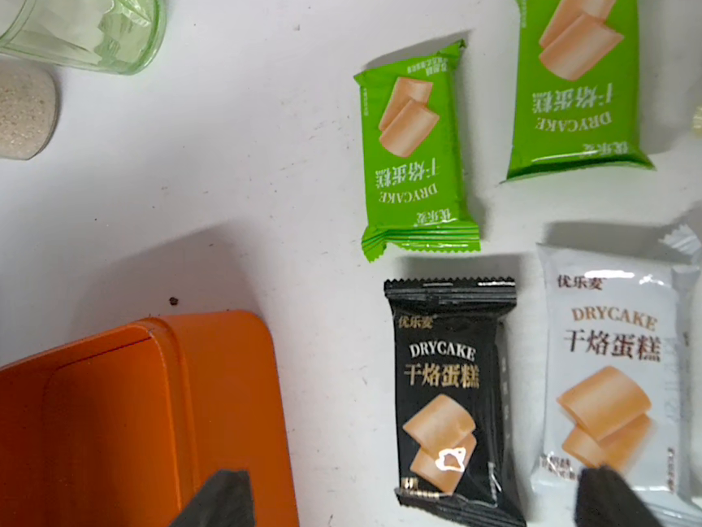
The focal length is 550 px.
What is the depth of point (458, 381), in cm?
20.4
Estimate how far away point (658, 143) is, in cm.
19.8
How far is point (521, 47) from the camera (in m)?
0.211
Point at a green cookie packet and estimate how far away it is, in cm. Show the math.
Position in the image: (414, 184)
Opposite edges: (406, 59), (421, 251)
Size in the image = sqrt((421 - 406)**2 + (251 - 59)**2) = 193 px
Physical size ~ 7.6 cm
Distance from the camera = focal length * physical size / size in the image = 550 * 7.6 / 193 = 21.7 cm
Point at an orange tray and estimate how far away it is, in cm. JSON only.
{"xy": [78, 445], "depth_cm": 31.5}
